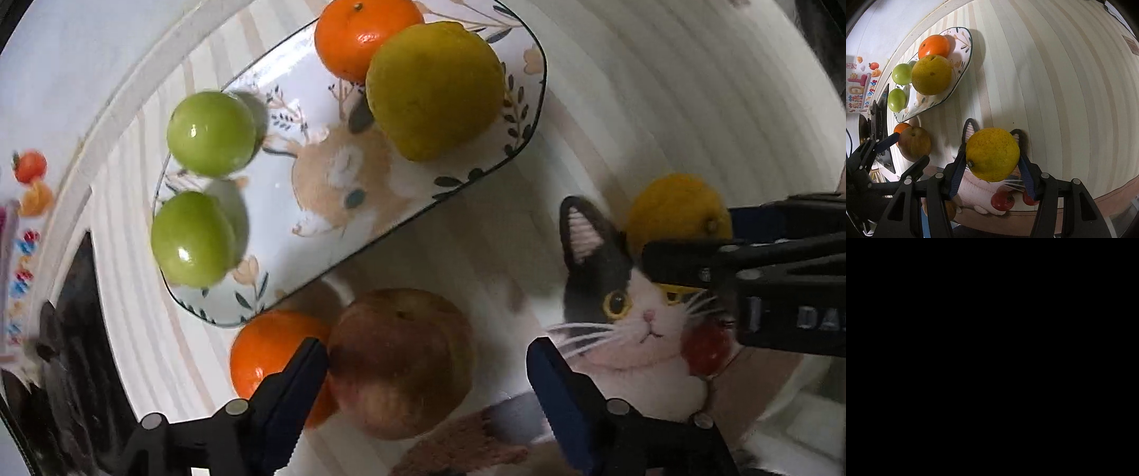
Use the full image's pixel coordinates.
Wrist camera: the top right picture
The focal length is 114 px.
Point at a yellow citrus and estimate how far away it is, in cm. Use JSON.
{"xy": [992, 154], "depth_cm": 8.9}
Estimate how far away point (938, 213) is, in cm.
4.0
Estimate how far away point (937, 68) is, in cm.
11.7
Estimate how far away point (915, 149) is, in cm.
14.6
